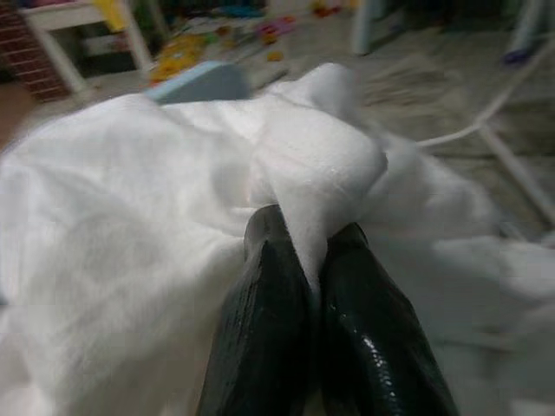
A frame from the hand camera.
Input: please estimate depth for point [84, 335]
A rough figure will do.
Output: about 3 in
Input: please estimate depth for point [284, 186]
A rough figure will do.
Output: about 3 in
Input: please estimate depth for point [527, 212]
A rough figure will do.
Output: about 37 in
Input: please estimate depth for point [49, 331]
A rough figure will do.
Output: about 3 in
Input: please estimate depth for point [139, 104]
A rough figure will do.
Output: about 5 in
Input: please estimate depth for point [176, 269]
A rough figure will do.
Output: about 3 in
